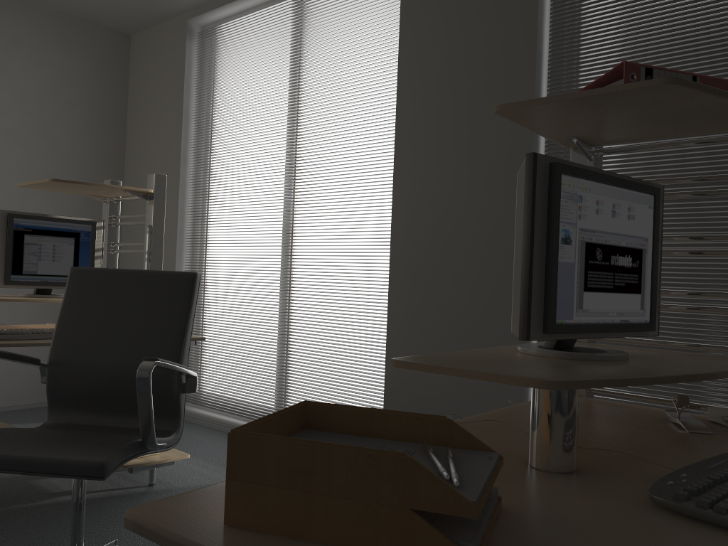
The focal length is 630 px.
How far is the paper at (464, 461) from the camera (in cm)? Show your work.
Endpoints: (300, 430), (481, 497)
True span ≈ 25.2 cm
Span in the image = √((481 − 300)² + (497 − 430)²) = 193 px
Depth = focal length × true span / span in the image = 630 × 25.2 / 193 = 82.3 cm
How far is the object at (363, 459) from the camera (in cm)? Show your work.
Endpoints: (230, 431), (497, 473)
True span ≈ 35.5 cm
Span in the image = √((497 − 230)² + (473 − 431)²) = 270 px
Depth = focal length × true span / span in the image = 630 × 35.5 / 270 = 82.8 cm
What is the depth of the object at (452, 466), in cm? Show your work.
Endpoints: (446, 448), (457, 486)
True span ≈ 5.0 cm
Span in the image = √((457 − 446)² + (486 − 448)²) = 40 px
Depth = focal length × true span / span in the image = 630 × 5.0 / 40 = 78.8 cm
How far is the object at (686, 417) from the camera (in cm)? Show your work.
Endpoints: (677, 394), (704, 433)
True span ≈ 11.1 cm
Span in the image = √((704 − 677)² + (433 − 394)²) = 47 px
Depth = focal length × true span / span in the image = 630 × 11.1 / 47 = 148.8 cm
